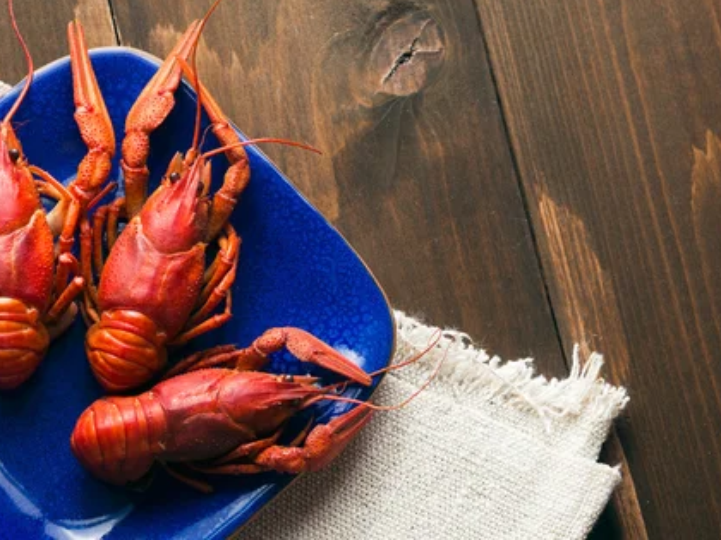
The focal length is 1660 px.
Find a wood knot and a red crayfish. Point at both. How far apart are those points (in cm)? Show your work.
Wood knot: pixel (407, 54), depth ≈ 58.1 cm
Red crayfish: pixel (0, 227), depth ≈ 52.9 cm
Gap in the image plane ≈ 14.7 cm
Depth gap = 58.1 - 52.9 = 5.2 cm
Total distance = √(gap in the image plane² + depth gap²) = √(14.7² + 5.2²) = 15.6 cm
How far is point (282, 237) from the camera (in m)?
0.54
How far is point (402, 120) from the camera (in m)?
0.58
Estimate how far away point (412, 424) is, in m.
0.55
